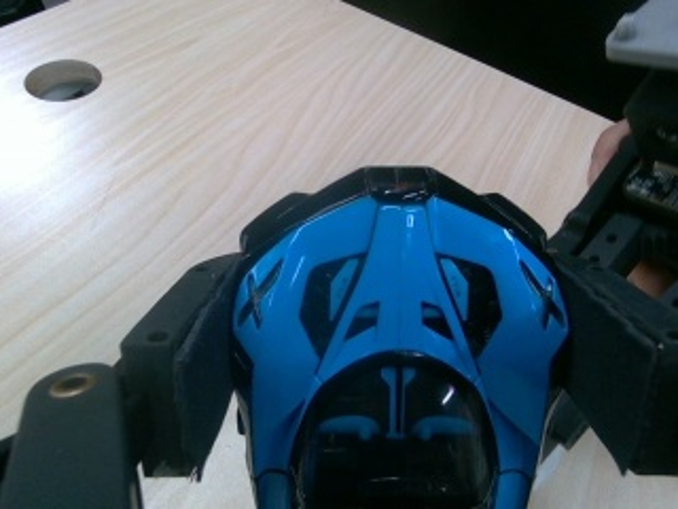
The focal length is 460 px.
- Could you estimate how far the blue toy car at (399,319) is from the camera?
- 7.5 centimetres
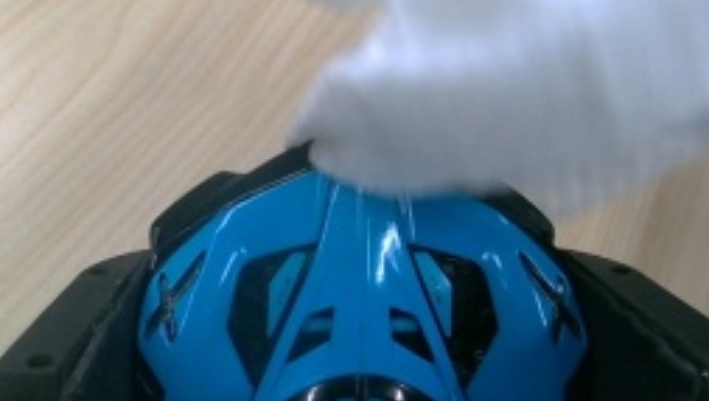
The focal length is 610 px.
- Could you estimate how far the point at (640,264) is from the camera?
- 23.4 centimetres
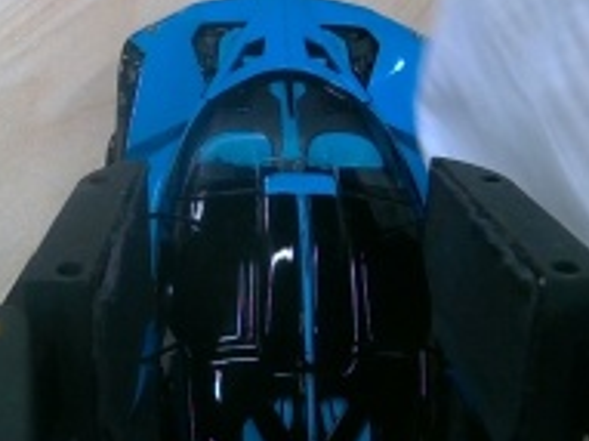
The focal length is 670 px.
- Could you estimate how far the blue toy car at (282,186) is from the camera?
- 9.5 centimetres
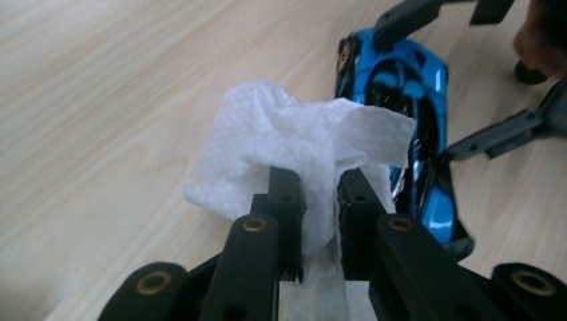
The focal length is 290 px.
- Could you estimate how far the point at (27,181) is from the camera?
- 13.4 centimetres
